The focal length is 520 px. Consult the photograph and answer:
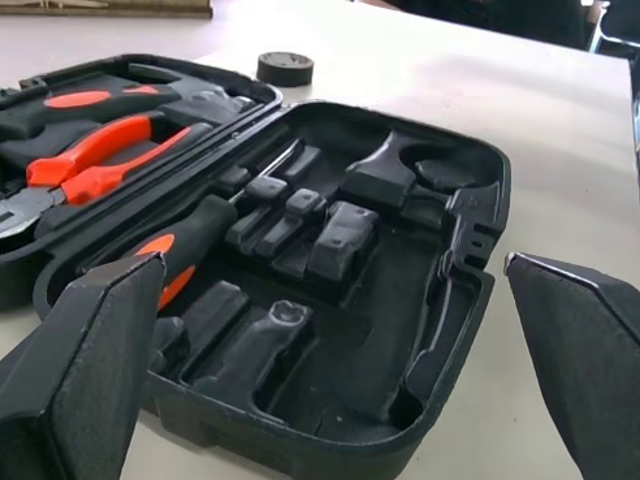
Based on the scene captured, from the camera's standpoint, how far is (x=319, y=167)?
302 mm

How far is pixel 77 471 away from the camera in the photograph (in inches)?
2.47

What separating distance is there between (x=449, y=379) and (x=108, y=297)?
11.0cm

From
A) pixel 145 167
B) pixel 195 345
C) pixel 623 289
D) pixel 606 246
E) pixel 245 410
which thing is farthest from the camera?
pixel 606 246

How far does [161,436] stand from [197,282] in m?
0.067

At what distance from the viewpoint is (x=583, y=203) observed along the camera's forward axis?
13.10 inches

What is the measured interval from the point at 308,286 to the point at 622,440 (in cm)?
14.9

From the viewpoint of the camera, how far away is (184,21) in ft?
1.989

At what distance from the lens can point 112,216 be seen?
206 mm

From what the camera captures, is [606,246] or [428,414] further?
[606,246]

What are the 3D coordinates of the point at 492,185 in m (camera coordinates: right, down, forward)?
(0.092, -0.029, 0.281)

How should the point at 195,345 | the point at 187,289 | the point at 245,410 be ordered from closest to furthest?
1. the point at 245,410
2. the point at 195,345
3. the point at 187,289

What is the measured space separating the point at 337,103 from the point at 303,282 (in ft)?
0.556

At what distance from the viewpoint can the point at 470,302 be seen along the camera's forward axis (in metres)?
0.193

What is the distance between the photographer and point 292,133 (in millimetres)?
317

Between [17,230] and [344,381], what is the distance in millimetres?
141

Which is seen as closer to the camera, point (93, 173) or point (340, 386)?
point (340, 386)

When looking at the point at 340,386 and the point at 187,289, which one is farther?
the point at 187,289

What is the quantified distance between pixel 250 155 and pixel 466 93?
296mm

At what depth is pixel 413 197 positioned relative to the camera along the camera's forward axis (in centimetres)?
27.1

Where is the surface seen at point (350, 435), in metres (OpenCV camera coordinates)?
(0.009, 0.056, 0.146)

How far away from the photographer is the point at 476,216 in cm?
24.8

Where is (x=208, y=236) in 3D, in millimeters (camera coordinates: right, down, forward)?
(-47, -2, 212)
